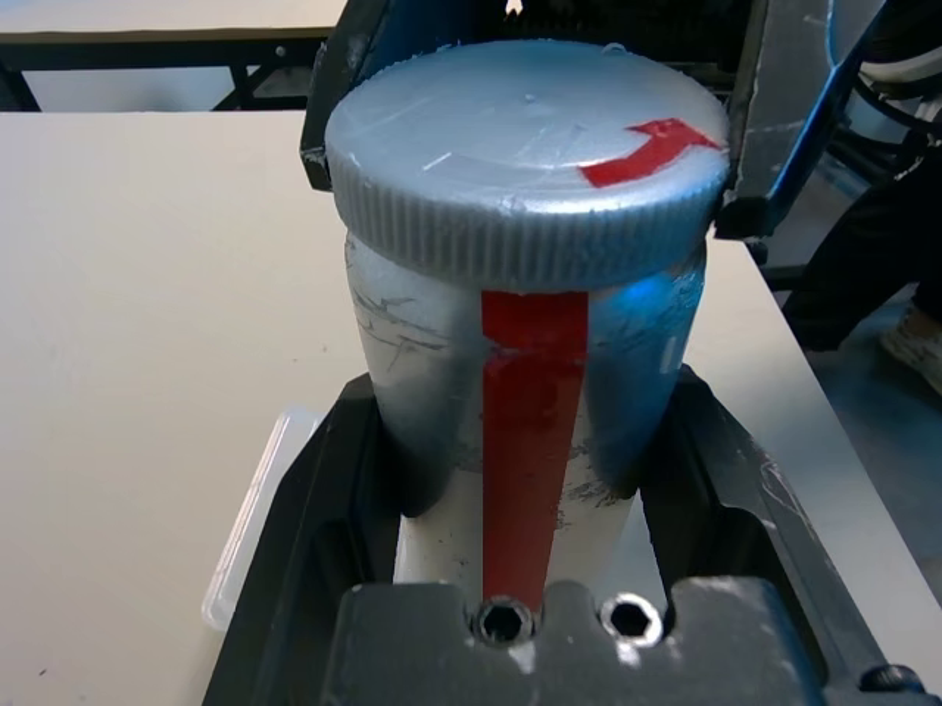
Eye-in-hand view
Question: What width must the gripper clear to close on the bottle?
Answer: roughly 4.8 cm

Question: What's the camera depth reading for the bottle?
Answer: roughly 8.2 cm

